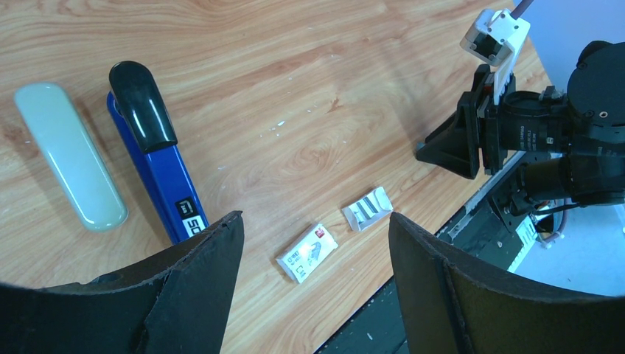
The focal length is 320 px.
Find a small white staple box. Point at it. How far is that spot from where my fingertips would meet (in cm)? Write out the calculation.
Where the fingertips would meet: pixel (315, 217), depth ~ 14.9 cm
Small white staple box: pixel (306, 252), depth ~ 30.2 cm
Forward = object depth - fingertip depth = 30.2 - 14.9 = 15.3 cm
Right of the fingertips ~ -0.9 cm
Down from the fingertips ~ 5.1 cm
Straight-line distance = sqrt(forward**2 + right**2 + down**2) = sqrt(15.3**2 + (-0.9)**2 + 5.1**2) = 16.2 cm
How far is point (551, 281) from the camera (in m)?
0.505
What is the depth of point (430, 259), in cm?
9.5
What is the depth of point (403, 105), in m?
0.424
